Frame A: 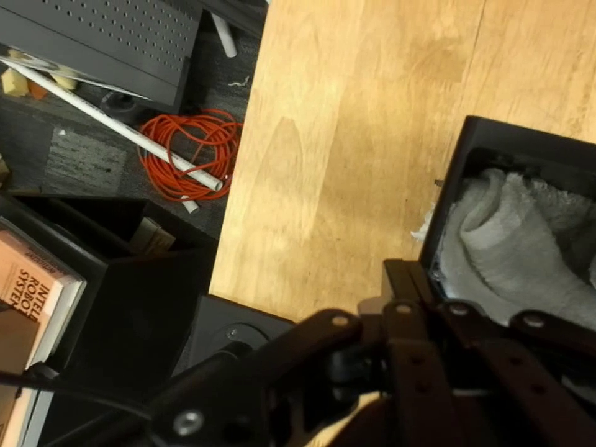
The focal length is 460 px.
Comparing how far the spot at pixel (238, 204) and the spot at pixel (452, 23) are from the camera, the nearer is the spot at pixel (452, 23).
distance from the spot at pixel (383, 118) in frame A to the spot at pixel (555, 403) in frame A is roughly 25.1cm
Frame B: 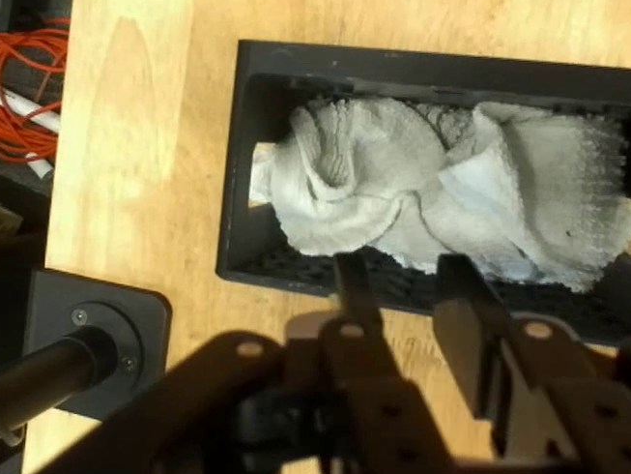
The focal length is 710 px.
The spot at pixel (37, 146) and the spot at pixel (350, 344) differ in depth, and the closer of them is the spot at pixel (350, 344).
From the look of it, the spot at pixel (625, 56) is 32.1cm from the camera.
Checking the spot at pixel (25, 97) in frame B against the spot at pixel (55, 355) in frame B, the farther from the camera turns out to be the spot at pixel (25, 97) in frame B.
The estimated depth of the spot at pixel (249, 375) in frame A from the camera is 9.9cm.
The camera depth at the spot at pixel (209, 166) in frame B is 36.8cm.
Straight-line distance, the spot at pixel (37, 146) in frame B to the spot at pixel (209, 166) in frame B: 106.6cm.
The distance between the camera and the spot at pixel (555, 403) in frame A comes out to 8.0cm.
